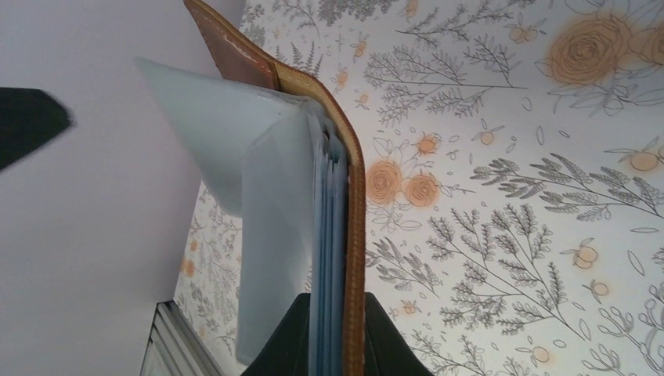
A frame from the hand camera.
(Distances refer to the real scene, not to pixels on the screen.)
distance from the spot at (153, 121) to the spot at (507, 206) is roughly 50.9 centimeters
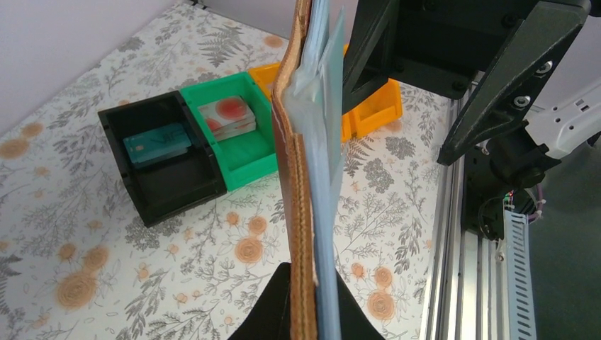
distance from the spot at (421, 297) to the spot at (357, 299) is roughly 9.7 centimeters
